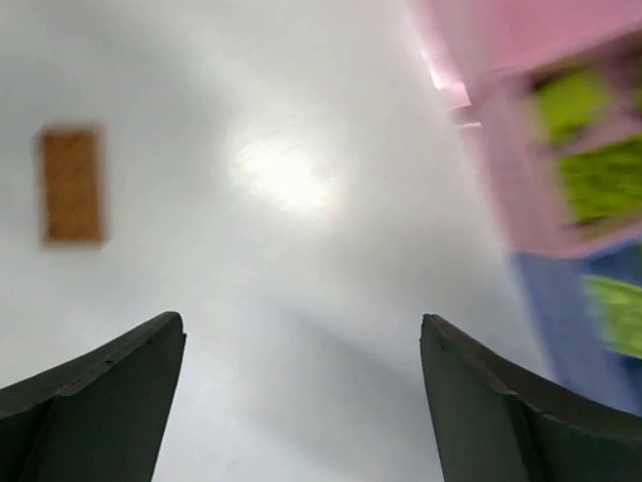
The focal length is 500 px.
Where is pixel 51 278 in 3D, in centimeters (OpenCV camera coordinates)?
(-15.2, 2.1, 27.6)

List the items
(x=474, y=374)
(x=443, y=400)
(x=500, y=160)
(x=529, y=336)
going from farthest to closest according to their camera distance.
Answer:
(x=529, y=336) > (x=500, y=160) > (x=443, y=400) > (x=474, y=374)

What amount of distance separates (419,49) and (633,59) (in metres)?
0.097

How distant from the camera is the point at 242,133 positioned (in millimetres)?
265

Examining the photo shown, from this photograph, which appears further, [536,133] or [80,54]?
[80,54]

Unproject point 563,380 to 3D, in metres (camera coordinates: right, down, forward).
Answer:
(0.116, 0.067, 0.234)

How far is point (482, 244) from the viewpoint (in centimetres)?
25.7

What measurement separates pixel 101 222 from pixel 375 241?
0.494 feet

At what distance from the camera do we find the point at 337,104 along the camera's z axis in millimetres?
261

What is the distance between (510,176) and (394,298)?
93 millimetres

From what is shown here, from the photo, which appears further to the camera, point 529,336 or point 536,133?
point 529,336

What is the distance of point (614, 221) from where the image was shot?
20.5cm

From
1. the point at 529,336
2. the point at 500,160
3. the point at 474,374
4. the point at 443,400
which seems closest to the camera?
the point at 474,374

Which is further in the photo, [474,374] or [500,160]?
[500,160]

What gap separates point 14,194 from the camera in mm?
277

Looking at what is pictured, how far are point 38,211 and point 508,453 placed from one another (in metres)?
0.278

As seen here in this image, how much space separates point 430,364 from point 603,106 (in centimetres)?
17.7

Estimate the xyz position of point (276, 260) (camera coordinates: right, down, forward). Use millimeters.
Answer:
(-24, 11, 266)

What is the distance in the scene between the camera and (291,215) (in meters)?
0.264

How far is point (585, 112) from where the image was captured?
218 millimetres

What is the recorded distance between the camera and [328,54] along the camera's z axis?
0.261 metres

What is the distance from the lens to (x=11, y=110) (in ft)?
0.904

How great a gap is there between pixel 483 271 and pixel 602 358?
0.084 meters
